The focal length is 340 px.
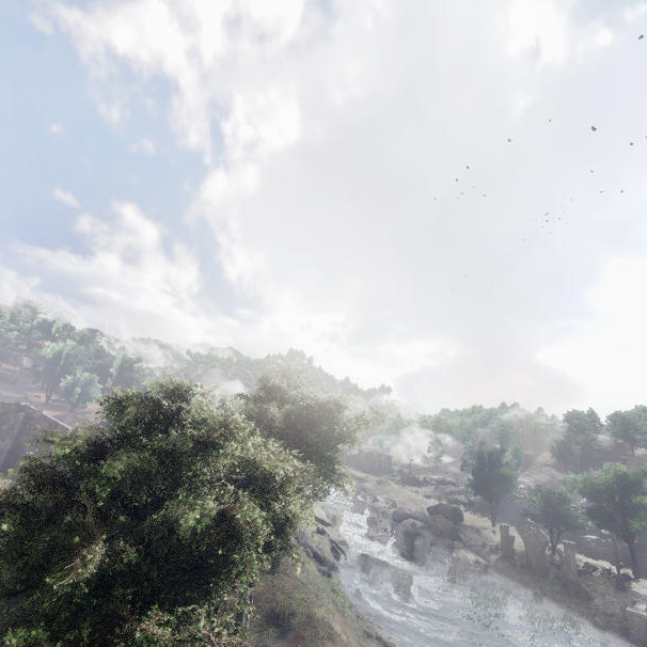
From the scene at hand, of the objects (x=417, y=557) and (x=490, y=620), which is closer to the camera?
(x=490, y=620)

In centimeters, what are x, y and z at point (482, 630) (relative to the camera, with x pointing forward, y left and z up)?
(3120, -1455, -2827)

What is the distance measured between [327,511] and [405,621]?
2262cm

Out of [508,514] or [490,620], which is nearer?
[490,620]

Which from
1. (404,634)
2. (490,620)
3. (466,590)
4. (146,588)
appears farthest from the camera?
(466,590)

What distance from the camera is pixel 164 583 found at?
8701mm

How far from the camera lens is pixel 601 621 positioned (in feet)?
102

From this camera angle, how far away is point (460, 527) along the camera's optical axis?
173 feet

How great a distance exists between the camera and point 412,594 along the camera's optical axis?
34.3 metres

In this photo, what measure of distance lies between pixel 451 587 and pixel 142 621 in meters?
44.8

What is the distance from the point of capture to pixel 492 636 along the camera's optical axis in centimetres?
3030

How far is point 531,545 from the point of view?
39.5m

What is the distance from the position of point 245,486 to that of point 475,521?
65337 millimetres

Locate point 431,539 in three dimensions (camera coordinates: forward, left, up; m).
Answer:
(45.88, -14.60, -29.29)

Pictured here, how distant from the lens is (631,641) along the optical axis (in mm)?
28463

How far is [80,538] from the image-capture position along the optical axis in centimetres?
696

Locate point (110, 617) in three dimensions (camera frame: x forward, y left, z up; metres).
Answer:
(6.54, 4.11, -5.69)

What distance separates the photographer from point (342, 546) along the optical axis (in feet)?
126

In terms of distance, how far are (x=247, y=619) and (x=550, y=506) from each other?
52.5 metres

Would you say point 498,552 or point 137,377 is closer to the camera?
point 498,552

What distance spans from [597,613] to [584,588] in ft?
7.43

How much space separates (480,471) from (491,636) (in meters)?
31.8

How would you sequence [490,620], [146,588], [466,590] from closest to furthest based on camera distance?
1. [146,588]
2. [490,620]
3. [466,590]
